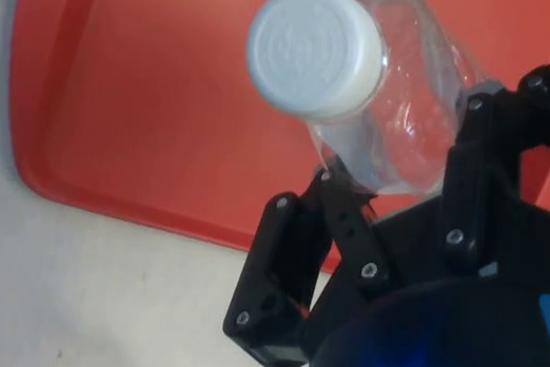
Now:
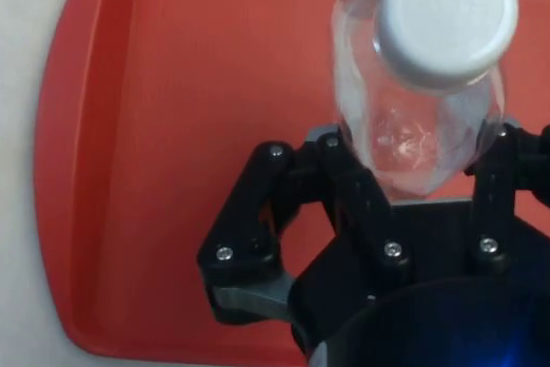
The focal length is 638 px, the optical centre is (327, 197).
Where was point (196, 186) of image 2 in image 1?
[169, 55]
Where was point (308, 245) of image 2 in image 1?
[260, 136]
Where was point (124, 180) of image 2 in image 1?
[99, 31]
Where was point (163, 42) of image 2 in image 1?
out of view
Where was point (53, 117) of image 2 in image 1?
out of view
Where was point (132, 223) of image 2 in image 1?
[99, 75]
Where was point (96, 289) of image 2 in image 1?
[51, 132]
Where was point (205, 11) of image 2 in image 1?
out of view
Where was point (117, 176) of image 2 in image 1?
[93, 25]
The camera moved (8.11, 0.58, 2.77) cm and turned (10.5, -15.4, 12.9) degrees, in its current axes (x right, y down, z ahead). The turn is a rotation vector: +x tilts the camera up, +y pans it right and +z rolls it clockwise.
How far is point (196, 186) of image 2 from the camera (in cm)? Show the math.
In image 1: (169, 55)
Lens distortion: small
Without the rotation = (169, 55) rotated by (-10.5, 15.4, -12.9) degrees = (331, 194)
Parallax in x = 331 - 196 = 135 px
Pixels from centre = 331 - 327 = 4 px
Depth = (focal length · move right - pixels from centre · move ahead) / parallax = (638 · 8.11 - 4 · 2.77) / 135 = (5174.18 - 11.08) / 135 = 5163.1 / 135 = 38.2 cm
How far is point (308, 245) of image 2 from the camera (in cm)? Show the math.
In image 1: (260, 136)
Lens distortion: small
Without the rotation = (260, 136) rotated by (-10.5, 15.4, -12.9) degrees = (433, 250)
Parallax in x = 433 - 308 = 125 px
Pixels from centre = 433 - 327 = 106 px
Depth = (focal length · move right - pixels from centre · move ahead) / parallax = (638 · 8.11 - 106 · 2.77) / 125 = (5174.18 - 293.62) / 125 = 4880.56 / 125 = 39.0 cm
